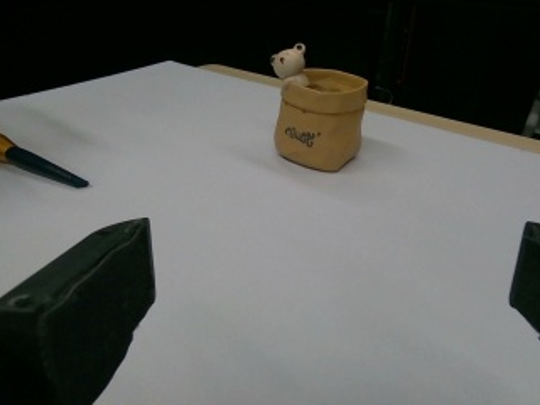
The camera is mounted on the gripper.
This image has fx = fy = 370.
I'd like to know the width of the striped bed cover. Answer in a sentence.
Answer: I don't see the striped bed cover anywhere in the frame.
